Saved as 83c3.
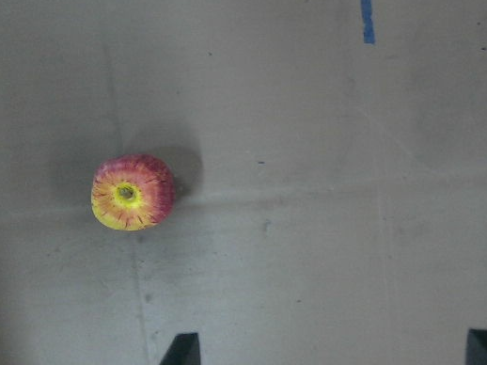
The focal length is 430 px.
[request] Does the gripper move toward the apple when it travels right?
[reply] no
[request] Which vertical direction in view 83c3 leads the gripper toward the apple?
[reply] up
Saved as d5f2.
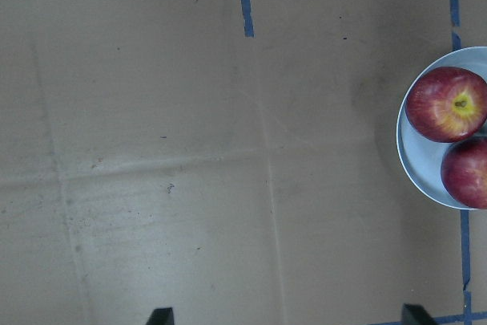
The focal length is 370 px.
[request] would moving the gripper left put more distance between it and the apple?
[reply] yes
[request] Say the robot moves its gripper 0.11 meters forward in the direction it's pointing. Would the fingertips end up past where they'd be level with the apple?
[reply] no
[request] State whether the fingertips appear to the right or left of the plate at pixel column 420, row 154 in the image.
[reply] left
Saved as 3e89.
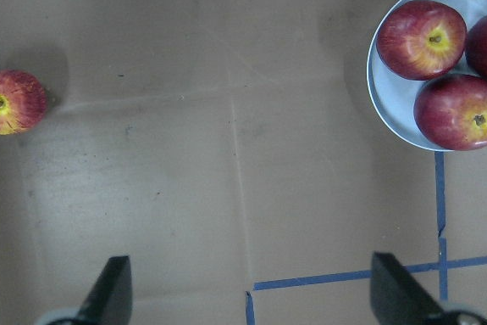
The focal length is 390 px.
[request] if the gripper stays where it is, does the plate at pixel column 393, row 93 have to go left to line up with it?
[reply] yes
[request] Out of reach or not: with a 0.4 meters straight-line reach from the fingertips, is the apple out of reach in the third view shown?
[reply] no
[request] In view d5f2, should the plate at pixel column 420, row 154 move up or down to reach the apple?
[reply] up
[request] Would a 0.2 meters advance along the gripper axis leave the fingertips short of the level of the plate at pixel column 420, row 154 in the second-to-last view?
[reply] yes
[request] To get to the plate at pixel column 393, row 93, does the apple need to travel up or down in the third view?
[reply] down
